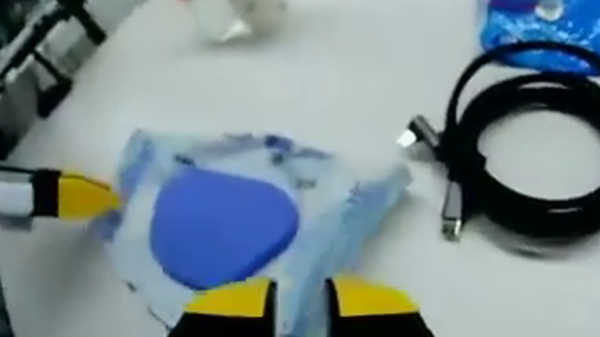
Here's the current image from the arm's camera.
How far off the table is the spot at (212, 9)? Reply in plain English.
It's 1.6 inches up.
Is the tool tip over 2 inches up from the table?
No.
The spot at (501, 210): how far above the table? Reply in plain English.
Its height is 0.6 inches.
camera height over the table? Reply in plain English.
It's 6.1 inches up.
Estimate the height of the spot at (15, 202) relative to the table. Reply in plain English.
Its height is 3.5 inches.
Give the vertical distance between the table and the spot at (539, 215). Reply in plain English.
It's 0.7 inches up.
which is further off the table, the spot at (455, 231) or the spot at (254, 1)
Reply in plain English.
The spot at (254, 1) is higher.
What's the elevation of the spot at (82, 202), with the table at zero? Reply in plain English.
It's 1.8 inches up.
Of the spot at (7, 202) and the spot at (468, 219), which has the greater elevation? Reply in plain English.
It's the spot at (7, 202).
